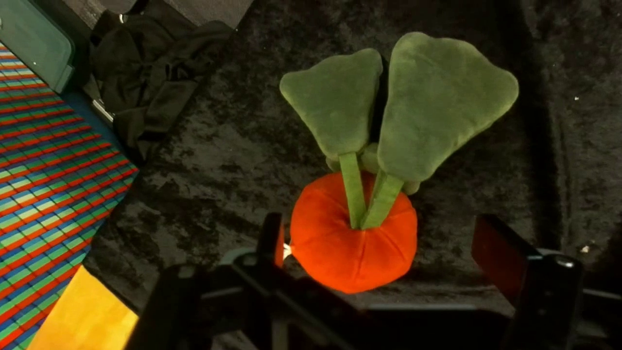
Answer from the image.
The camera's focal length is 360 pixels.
Give me the range from the camera to point (x=24, y=141). Tell me briefly.
Approximately 97.1 cm.
Quick one: point (x=275, y=170) or the orange plush vegetable at (x=355, y=253), which is farther out from the camera? Answer in a sentence.
Point (x=275, y=170) is more distant.
Range to point (x=191, y=280)? Tell me briefly.
Close to 10.2 cm.
What's the distance from my viewpoint to point (x=411, y=298)? Answer in a sentence.
I'd say 28.0 cm.
How far into the scene is point (x=463, y=106), counting from the camera? Tell me briefly.
17.4 cm or so.
